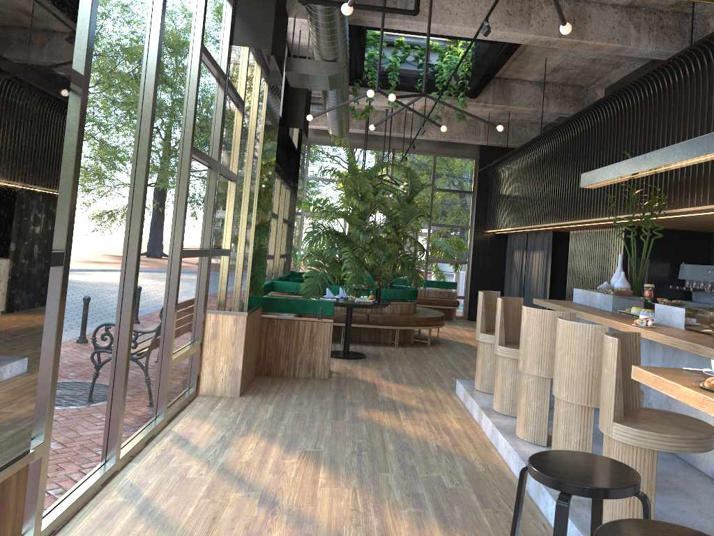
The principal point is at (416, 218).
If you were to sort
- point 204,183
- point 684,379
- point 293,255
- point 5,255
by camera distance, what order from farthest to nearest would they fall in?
point 293,255 → point 204,183 → point 684,379 → point 5,255

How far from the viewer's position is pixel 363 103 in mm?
12868

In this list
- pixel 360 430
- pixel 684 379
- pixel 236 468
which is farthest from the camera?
pixel 360 430

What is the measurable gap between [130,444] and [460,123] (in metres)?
10.6

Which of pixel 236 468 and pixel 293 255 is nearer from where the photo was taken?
pixel 236 468

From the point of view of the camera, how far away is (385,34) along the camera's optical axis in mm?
10272

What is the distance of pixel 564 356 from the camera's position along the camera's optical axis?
3779 mm

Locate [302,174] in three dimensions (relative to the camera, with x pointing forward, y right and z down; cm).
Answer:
(1042, -192, -73)

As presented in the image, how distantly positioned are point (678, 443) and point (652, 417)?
31cm

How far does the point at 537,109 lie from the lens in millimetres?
10322

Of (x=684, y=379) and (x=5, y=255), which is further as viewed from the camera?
(x=684, y=379)

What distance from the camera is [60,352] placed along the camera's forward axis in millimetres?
2849

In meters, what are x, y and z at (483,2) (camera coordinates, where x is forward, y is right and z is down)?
(6.90, 0.75, -2.40)

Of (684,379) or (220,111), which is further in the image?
(220,111)

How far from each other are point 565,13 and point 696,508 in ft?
17.3

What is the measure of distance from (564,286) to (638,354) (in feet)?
26.1

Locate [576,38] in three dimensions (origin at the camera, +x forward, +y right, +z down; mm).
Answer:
(6991, 1806, -2028)

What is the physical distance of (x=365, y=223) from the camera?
35.8ft

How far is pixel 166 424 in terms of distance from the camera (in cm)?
474

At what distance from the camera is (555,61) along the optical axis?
9.24 metres

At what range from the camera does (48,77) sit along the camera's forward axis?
5.85ft

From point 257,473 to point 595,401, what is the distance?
2.13m

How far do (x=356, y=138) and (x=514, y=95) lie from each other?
4868 mm
